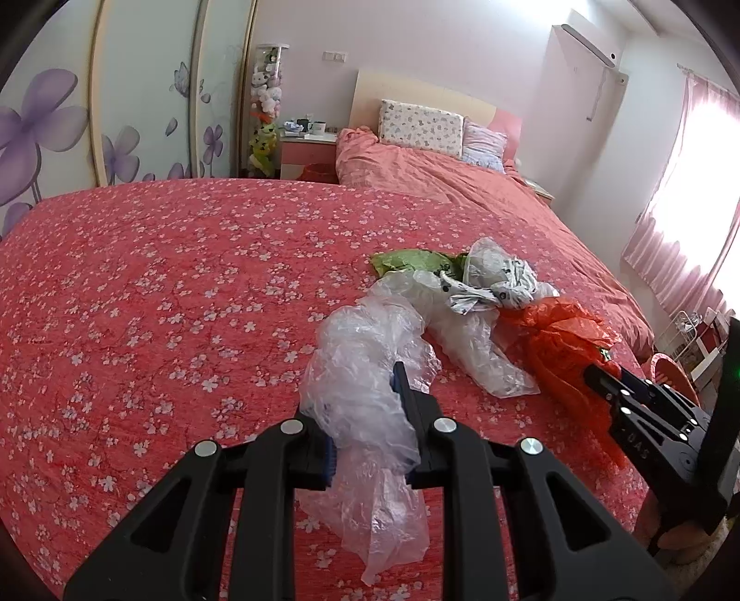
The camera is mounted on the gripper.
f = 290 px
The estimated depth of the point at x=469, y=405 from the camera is 19.3 centimeters.
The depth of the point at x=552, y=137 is 207.2 centimeters.
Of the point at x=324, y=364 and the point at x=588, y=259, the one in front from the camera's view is the point at x=324, y=364.
